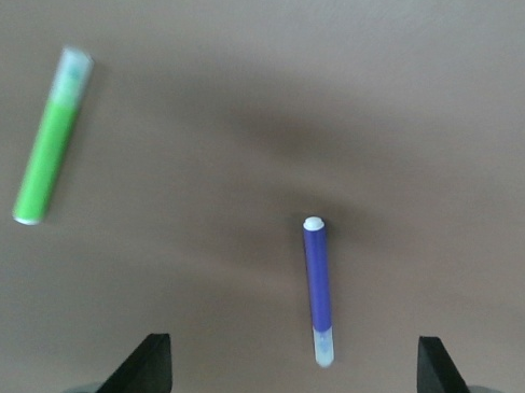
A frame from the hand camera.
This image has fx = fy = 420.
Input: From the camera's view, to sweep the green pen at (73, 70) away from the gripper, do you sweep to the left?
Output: Yes.
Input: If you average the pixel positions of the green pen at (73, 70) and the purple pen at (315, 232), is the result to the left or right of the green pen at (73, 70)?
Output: Right.
